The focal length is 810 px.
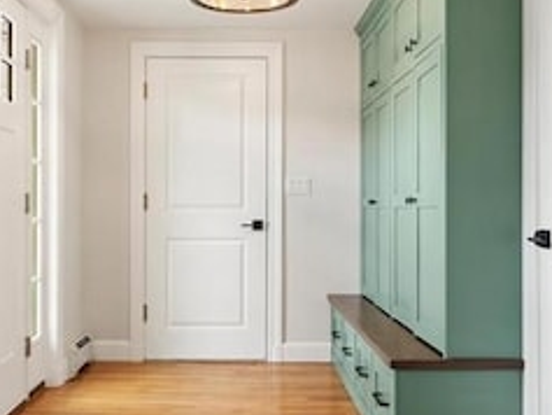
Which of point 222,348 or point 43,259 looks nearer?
point 43,259

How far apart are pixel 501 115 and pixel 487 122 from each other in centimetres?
6

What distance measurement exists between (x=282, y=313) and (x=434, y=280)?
84.0 inches

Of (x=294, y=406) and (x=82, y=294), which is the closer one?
(x=294, y=406)

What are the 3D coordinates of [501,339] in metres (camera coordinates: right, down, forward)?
(0.82, 0.47, 3.03)

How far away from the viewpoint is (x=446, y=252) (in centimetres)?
300

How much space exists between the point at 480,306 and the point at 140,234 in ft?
8.95

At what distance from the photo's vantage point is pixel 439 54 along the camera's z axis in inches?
122

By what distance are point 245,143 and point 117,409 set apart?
1.92 m

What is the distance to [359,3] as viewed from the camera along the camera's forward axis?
14.7 feet

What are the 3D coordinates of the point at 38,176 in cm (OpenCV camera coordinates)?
(-129, -17, 437)

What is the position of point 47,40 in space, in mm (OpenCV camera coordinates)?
(-1262, -923, 4405)

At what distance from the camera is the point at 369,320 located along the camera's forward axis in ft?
13.5

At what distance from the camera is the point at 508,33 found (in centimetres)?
298

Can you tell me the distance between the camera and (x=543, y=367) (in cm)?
288

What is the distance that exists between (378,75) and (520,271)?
5.82ft

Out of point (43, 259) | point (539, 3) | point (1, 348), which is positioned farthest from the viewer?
point (43, 259)

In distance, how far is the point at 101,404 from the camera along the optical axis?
4.10 meters

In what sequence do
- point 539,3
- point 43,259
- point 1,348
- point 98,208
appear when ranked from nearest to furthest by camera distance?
point 539,3
point 1,348
point 43,259
point 98,208

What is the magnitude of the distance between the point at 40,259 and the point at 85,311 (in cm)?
88

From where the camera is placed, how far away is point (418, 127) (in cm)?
349

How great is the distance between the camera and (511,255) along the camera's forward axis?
301 centimetres

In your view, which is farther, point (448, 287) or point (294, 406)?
point (294, 406)
